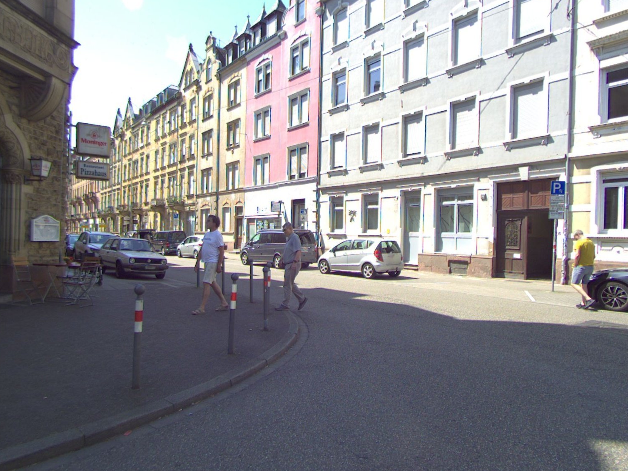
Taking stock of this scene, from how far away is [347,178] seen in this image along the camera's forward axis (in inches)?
911

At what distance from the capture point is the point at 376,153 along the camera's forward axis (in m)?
21.8

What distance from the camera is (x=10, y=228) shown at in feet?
26.4

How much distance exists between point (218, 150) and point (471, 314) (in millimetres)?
30837

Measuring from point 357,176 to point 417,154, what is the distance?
3962mm

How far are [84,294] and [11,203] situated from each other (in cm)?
231

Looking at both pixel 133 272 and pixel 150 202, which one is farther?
pixel 150 202

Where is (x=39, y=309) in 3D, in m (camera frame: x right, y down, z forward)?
(-4.84, 1.25, 6.97)

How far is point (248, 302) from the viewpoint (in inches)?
344

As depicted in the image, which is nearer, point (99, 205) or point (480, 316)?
point (480, 316)

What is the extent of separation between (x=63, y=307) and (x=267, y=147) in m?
23.8

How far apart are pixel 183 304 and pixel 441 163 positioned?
14229mm

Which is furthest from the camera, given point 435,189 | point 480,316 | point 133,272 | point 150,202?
point 150,202

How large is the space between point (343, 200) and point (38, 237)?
1690cm

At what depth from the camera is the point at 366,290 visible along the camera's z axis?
1132 cm

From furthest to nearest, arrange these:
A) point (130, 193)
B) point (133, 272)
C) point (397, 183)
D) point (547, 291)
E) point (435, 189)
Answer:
point (130, 193) → point (397, 183) → point (435, 189) → point (133, 272) → point (547, 291)

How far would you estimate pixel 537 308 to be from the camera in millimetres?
9213

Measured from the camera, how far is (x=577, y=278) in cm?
1032

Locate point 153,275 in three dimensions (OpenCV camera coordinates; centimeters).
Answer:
(-577, 139, 1442)

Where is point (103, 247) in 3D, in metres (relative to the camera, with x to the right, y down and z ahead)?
(-8.07, 0.46, 15.29)

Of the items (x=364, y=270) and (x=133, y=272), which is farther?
(x=364, y=270)

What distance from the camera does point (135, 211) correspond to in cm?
5314

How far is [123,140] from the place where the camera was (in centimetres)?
5869
